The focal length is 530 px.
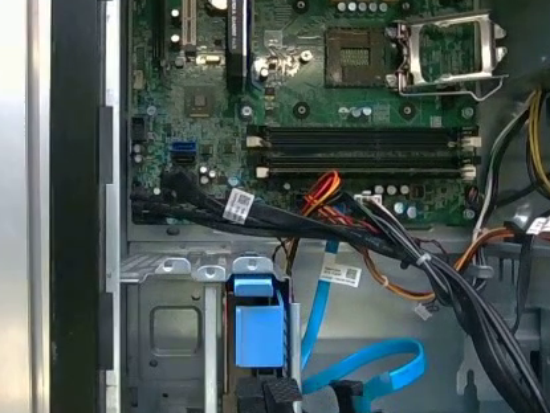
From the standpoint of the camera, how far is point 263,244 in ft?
1.224

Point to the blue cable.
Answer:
[414,366]

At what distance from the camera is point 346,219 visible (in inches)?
12.63

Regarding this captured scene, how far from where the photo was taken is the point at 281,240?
327 mm

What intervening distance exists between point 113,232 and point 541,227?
0.783 ft

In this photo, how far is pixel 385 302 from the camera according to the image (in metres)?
0.395

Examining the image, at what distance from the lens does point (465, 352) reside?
0.337 meters

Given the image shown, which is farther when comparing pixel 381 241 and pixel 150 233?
pixel 150 233

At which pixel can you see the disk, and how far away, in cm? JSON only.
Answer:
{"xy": [257, 334], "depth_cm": 22.8}

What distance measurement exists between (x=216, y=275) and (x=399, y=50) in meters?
0.236

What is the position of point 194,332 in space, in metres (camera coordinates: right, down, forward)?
(-0.058, 0.091, 0.377)

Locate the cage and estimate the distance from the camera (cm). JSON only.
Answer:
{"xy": [157, 334], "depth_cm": 37.4}

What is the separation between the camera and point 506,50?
1.172ft

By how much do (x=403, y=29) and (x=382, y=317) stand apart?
207 millimetres

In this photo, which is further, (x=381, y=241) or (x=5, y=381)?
(x=5, y=381)

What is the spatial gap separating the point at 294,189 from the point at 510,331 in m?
0.156

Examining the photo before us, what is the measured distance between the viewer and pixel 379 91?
37.9 cm

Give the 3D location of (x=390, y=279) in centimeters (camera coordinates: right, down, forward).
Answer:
(8.3, 5.3, 39.1)

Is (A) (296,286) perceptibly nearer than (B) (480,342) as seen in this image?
No

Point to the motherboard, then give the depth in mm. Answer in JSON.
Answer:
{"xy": [298, 49], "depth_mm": 373}

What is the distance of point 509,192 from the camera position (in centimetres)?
39.6
